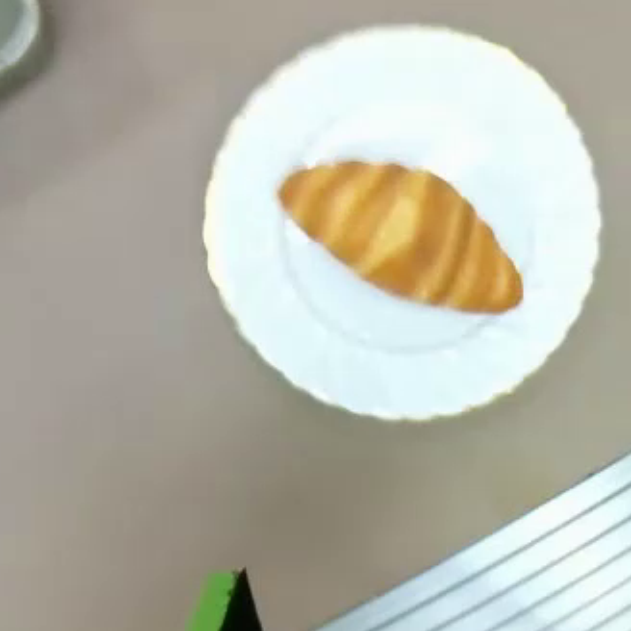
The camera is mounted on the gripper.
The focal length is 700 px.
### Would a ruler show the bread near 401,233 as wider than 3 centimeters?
yep

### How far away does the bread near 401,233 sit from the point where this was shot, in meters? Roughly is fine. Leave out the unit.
0.35

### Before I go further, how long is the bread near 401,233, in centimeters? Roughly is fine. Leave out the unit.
13

